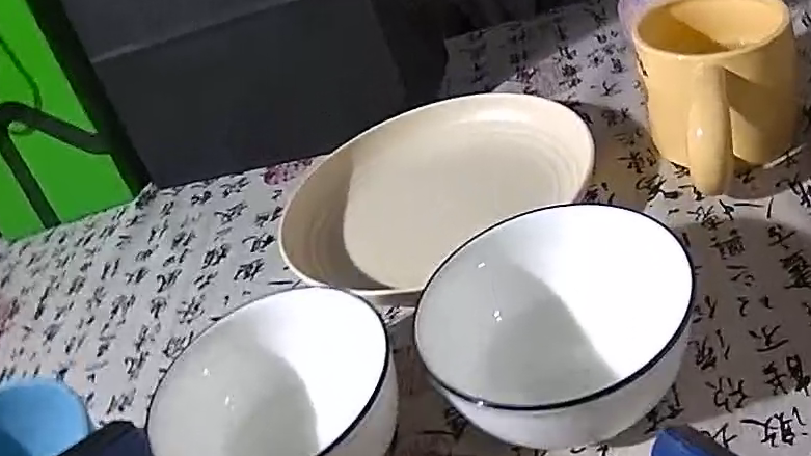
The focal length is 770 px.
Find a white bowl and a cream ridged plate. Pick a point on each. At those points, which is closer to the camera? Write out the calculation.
White bowl: pixel (552, 324), depth ≈ 36.3 cm
Cream ridged plate: pixel (437, 175), depth ≈ 53.6 cm
Compare the depths: 36.3 < 53.6
Closer: white bowl
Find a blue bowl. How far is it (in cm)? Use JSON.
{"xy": [16, 428], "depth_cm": 39.2}
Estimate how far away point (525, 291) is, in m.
0.365
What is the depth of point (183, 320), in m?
0.512
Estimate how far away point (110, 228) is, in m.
0.671
